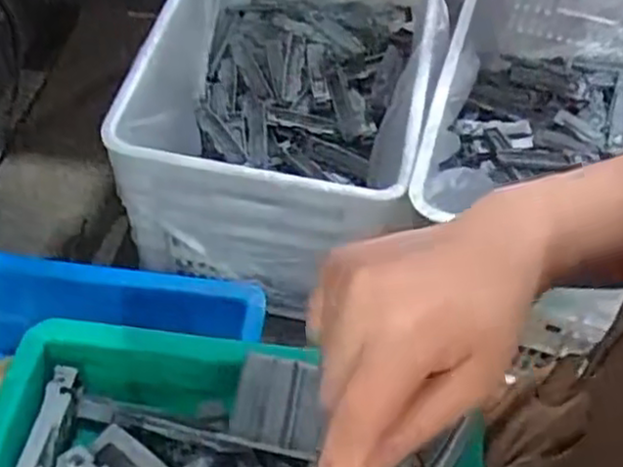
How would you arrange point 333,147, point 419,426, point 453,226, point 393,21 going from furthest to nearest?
point 393,21
point 333,147
point 453,226
point 419,426

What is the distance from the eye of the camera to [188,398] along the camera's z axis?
1.488 ft

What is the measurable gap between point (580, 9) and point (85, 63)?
2.628 feet

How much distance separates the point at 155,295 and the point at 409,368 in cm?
55.7

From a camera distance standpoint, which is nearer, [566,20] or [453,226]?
[453,226]

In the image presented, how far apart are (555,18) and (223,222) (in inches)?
23.92

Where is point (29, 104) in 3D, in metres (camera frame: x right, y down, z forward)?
(-0.467, -0.215, 1.195)

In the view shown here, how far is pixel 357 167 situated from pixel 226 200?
282 millimetres

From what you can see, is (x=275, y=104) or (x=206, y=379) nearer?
(x=206, y=379)

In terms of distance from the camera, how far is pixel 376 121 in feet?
3.52

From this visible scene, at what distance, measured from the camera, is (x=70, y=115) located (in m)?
1.24

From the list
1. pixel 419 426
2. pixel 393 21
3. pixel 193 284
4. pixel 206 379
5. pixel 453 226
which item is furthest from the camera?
pixel 393 21

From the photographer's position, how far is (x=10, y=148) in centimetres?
119.8

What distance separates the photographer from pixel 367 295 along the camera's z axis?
287mm

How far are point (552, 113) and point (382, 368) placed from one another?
0.92 m

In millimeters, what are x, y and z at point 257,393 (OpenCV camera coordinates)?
(-28, 84, 385)

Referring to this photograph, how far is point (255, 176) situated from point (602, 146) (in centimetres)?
55.0

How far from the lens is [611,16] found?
1.08m

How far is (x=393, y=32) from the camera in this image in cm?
117.4

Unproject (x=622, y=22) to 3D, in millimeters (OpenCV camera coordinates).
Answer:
(476, -322, 1086)

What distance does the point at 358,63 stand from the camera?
1109 millimetres

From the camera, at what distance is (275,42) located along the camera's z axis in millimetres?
1131
